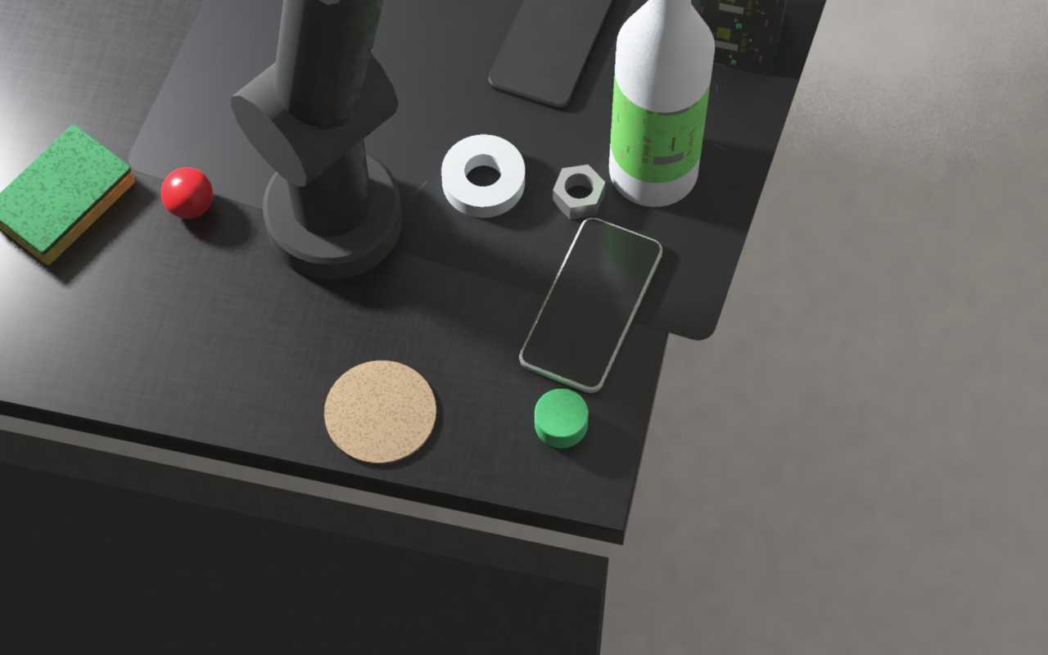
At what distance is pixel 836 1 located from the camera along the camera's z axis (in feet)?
9.230

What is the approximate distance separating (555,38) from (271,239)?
1.029ft

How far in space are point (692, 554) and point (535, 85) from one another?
79.2 centimetres

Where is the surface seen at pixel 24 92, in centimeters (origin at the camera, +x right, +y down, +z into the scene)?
(-43.4, -20.4, 187.5)

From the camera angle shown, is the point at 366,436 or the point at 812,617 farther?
the point at 812,617

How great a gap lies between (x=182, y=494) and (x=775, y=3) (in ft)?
2.461

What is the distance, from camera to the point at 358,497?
8.232 ft

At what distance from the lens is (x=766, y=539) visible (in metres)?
2.484

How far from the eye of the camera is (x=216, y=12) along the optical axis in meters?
1.911

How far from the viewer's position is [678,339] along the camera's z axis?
2598 mm

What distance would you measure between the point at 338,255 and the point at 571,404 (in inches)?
9.02

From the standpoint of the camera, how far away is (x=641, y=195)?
1808mm

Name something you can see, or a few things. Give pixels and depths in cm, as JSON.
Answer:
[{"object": "coaster", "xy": [380, 412], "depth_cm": 173.5}]

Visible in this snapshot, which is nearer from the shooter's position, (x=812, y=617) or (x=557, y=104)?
(x=557, y=104)

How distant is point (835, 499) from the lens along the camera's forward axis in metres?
2.506

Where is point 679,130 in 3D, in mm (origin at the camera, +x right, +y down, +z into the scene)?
(124, -157, 1717)

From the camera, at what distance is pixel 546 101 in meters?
1.859

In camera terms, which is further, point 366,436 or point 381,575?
point 366,436
